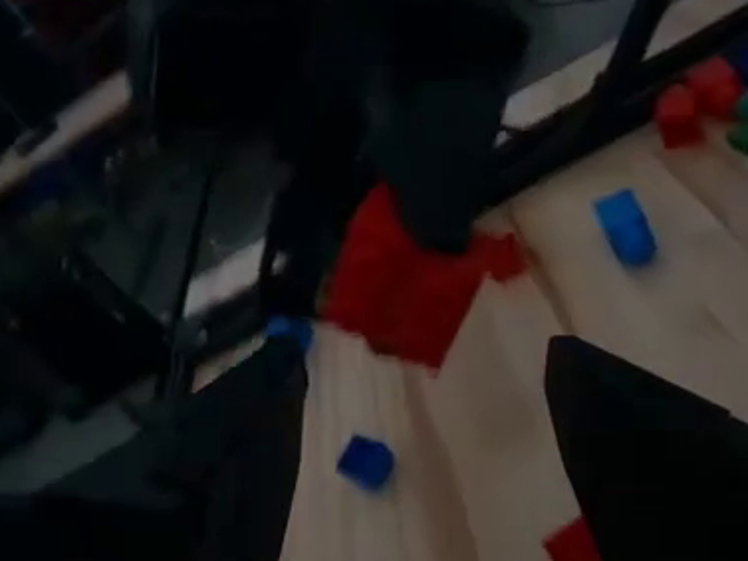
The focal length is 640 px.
Right now, the small blue block at (368, 462) is 38.9 cm from the gripper tips.
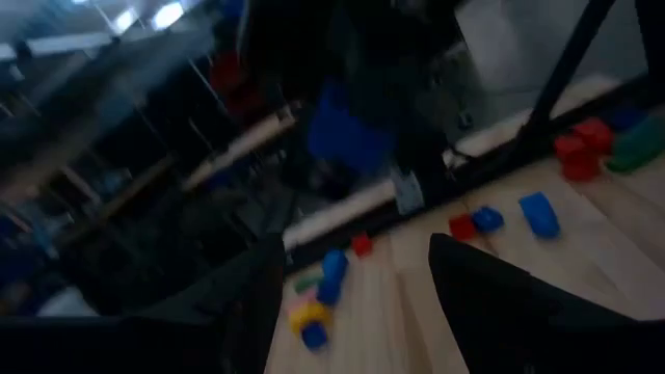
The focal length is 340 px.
Right now, the blue block at (536, 208) is 40.7 cm from the gripper tips.
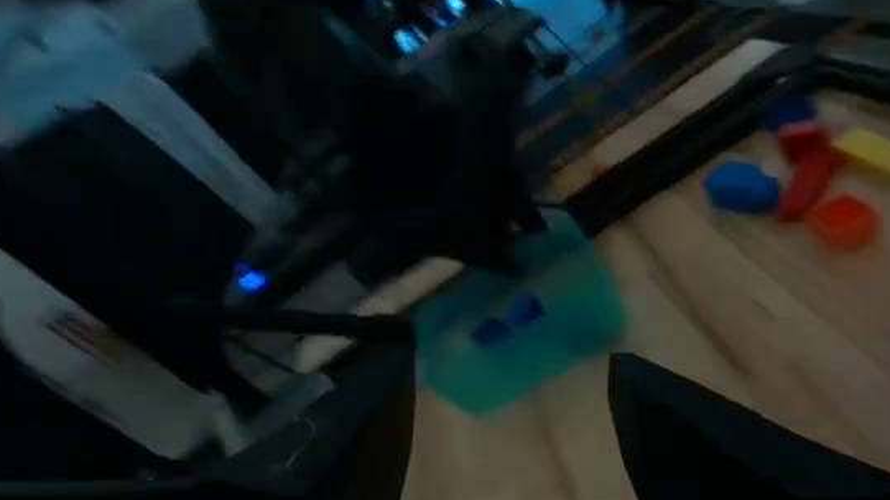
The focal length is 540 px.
Right now, the small blue block at (742, 188) is 42.3 cm from the gripper tips.
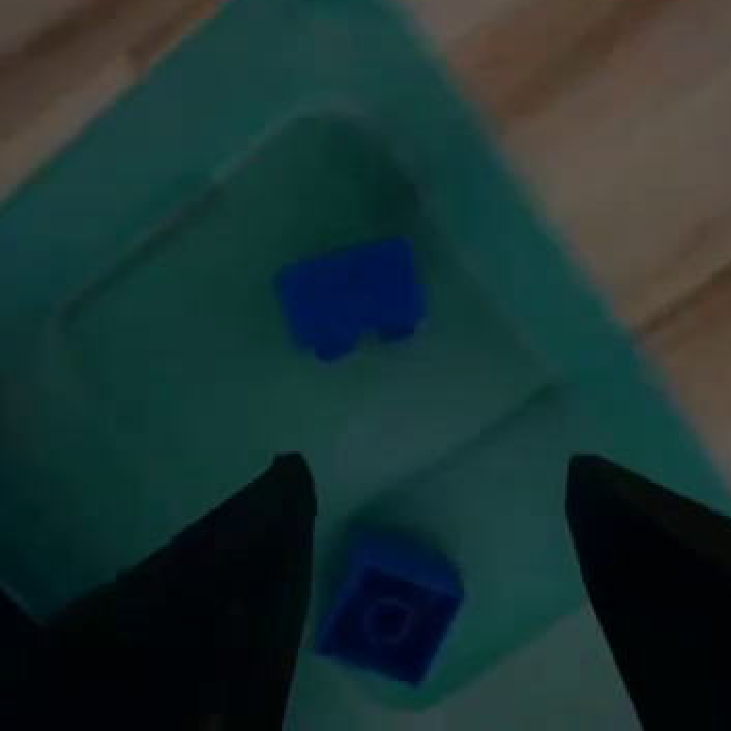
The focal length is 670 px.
Right now, the blue block at (351, 293) is 7.1 cm from the gripper tips.
